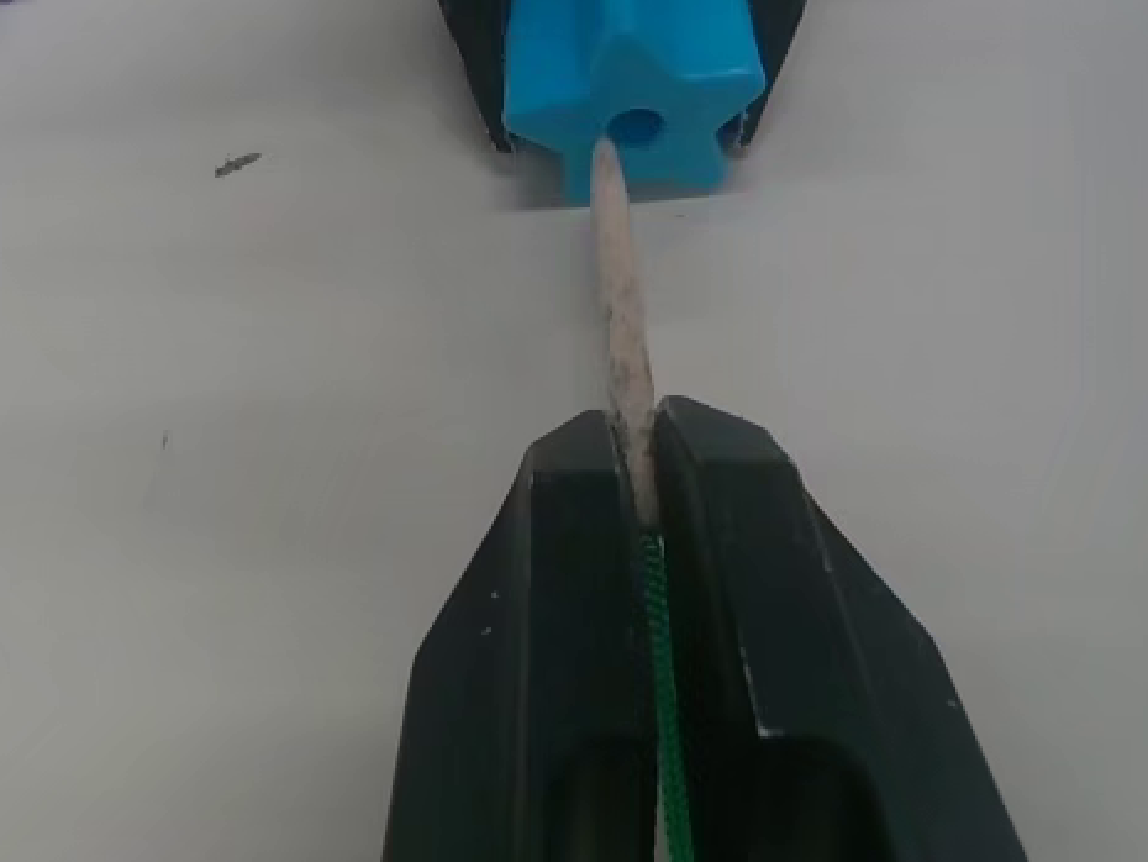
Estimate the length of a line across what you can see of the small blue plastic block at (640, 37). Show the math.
Real size ≈ 3.1 cm
Opposite edges: (507, 53), (752, 24)
Size in pixels = √((752 − 507)² + (53 − 24)²) = 247 px
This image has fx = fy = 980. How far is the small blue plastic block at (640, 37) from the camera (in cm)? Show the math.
Depth = focal length × real size ÷ size in pixels = 980 × 3.1 ÷ 247 = 12.3 cm
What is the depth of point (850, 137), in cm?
13.9
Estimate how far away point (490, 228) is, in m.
0.138
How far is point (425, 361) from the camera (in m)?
0.128
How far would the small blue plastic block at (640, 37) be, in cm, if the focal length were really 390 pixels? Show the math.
Depth = focal length × real size ÷ size in pixels = 390 × 3.1 ÷ 247 = 4.9 cm
